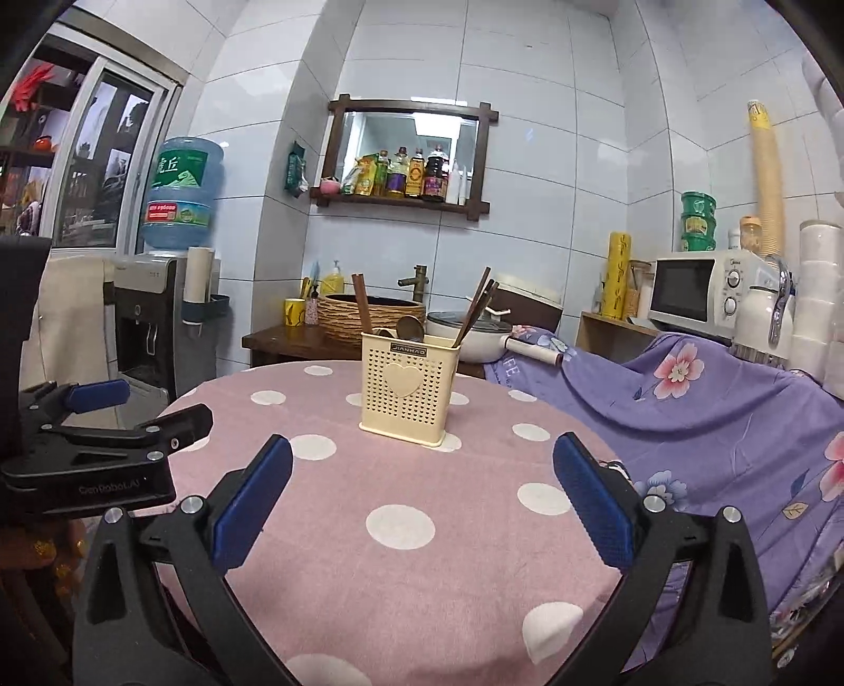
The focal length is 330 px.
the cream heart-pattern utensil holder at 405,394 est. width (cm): 13.2
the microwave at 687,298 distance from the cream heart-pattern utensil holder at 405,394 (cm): 91.3
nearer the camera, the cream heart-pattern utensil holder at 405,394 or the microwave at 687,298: cream heart-pattern utensil holder
